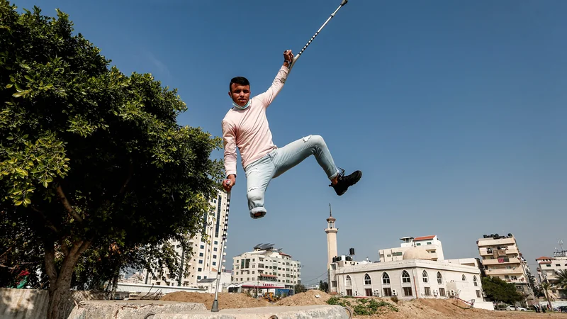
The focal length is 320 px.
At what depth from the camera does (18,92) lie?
7.12 metres

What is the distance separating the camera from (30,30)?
7.82 metres

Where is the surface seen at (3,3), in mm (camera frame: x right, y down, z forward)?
(-6557, -3665, 7430)

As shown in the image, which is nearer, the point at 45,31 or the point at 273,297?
the point at 45,31

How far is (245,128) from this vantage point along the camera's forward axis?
4.25 m

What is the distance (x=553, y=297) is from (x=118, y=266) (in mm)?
97736

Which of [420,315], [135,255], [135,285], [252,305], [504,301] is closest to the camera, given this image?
[135,255]

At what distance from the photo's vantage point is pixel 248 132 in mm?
4238

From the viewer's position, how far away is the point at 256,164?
4.02 meters

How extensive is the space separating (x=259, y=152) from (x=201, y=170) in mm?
7150

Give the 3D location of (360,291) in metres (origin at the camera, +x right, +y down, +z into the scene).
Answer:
(12.24, 21.04, 50.44)

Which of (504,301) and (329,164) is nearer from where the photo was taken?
(329,164)

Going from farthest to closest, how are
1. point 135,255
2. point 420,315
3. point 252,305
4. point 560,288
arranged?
1. point 560,288
2. point 420,315
3. point 252,305
4. point 135,255

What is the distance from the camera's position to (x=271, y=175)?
4.05 meters

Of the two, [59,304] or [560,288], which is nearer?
[59,304]

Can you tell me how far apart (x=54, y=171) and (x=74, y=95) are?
76.1 inches

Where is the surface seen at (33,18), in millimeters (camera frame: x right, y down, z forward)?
(-6296, -3563, 7984)

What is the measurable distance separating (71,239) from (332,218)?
62.8 metres

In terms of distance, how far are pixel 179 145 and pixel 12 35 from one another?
466cm

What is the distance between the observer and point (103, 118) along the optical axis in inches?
334

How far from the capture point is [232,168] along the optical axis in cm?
405

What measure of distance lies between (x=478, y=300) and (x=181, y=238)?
2085 inches

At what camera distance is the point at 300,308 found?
337 centimetres
